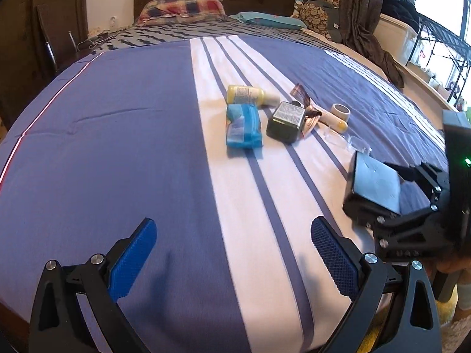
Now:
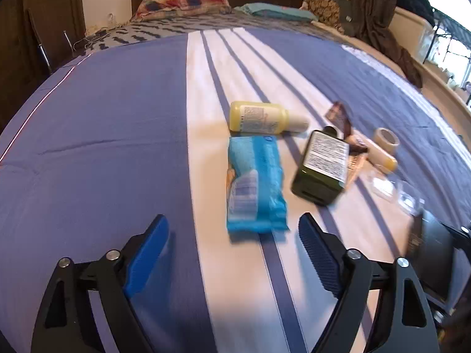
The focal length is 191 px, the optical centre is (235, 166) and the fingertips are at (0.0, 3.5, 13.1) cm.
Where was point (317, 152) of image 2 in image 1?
[282, 111]
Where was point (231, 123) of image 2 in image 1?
[227, 99]
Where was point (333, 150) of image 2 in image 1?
[293, 110]
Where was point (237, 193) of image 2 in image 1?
[232, 128]
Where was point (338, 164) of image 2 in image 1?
[296, 117]
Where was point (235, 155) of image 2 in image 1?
[231, 111]
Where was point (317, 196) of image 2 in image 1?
[283, 136]
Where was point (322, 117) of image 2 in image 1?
[289, 95]
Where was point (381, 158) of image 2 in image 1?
[333, 121]
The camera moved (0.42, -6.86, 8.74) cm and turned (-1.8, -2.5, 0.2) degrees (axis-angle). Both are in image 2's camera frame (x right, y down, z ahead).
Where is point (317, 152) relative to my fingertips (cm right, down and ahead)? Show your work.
Same point in image 1: (282, 111)
Lens distortion: too large to triangulate
Estimated depth ≈ 14.5 cm
Right of the camera ≈ 6.6 cm
Down from the camera ≈ -1.1 cm
From the fingertips = (right, down, depth) - fingertips = (6.6, -1.1, 14.5) - (0.0, 3.5, 13.1) = (6.6, -4.6, 1.4) cm
Would the fingertips close on that exact spot? no
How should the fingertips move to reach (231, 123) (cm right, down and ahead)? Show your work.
Same point in image 1: (227, 99)
Lens distortion: too large to triangulate
Estimated depth ≈ 18.0 cm
Right of the camera = (x - centre x) · depth / focal length = (231 - 235) · 18.0 / 191 = -0.4 cm
Down from the camera = (y - centre y) · depth / focal length = (123 - 166) · 18.0 / 191 = -4.1 cm
From the fingertips = (right, down, depth) - fingertips = (-0.4, -4.1, 18.0) - (0.0, 3.5, 13.1) = (-0.4, -7.6, 4.9) cm
Would the fingertips close on that exact spot? no
